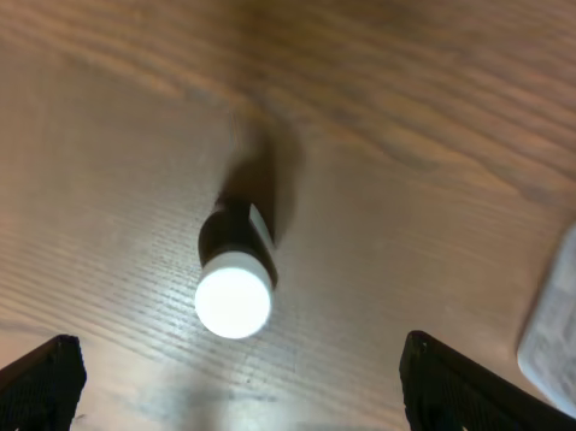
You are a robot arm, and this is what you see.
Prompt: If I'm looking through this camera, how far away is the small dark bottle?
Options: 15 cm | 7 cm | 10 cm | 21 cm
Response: 15 cm

